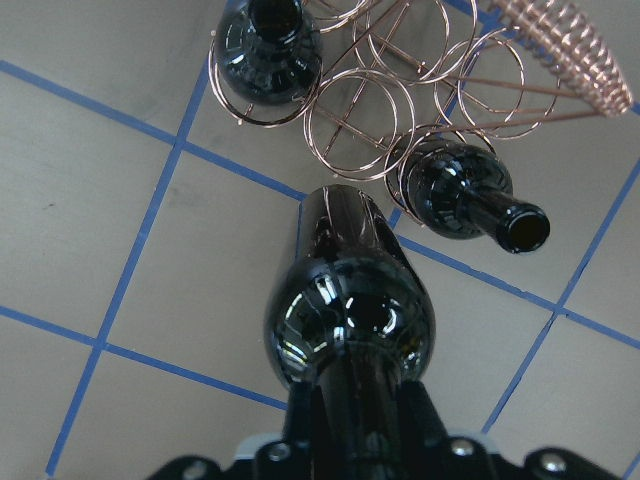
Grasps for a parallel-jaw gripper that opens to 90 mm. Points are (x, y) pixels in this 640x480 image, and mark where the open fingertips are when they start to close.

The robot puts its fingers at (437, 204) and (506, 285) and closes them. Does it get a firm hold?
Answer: No

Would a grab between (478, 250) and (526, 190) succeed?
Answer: Yes

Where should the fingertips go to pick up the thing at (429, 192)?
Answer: [[489, 253], [522, 188]]

